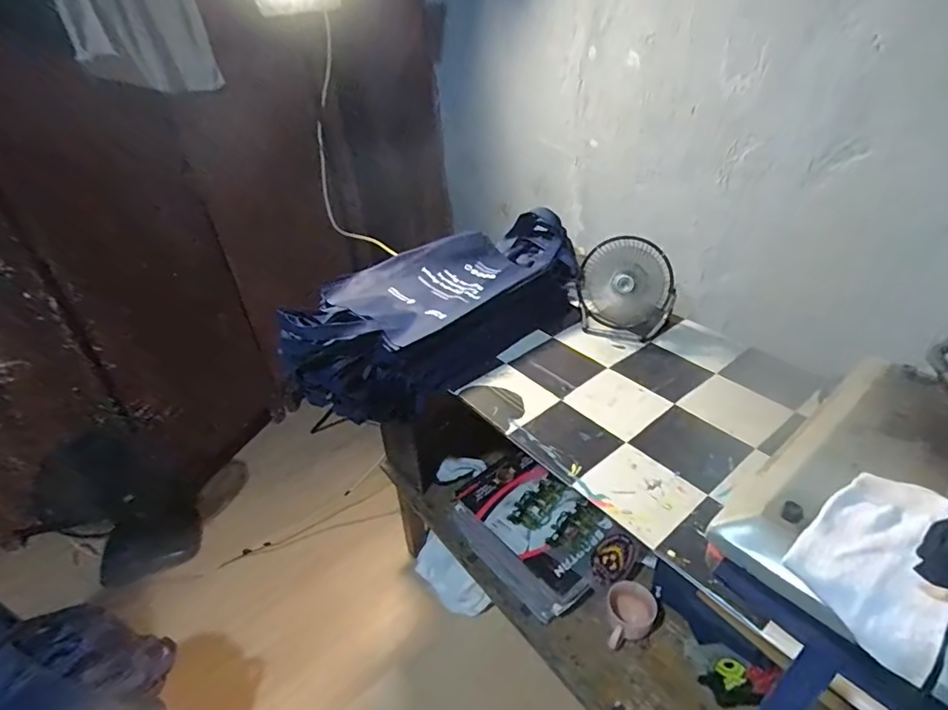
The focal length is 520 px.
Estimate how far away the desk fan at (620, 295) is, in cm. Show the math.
Edge pixels: (627, 235), (627, 339)
Physical span: about 20.5 cm
Span in the image = 339 - 235 = 104 px
Distance from the camera = focal length * physical span / span in the image = 520 * 20.5 / 104 = 102.5 cm
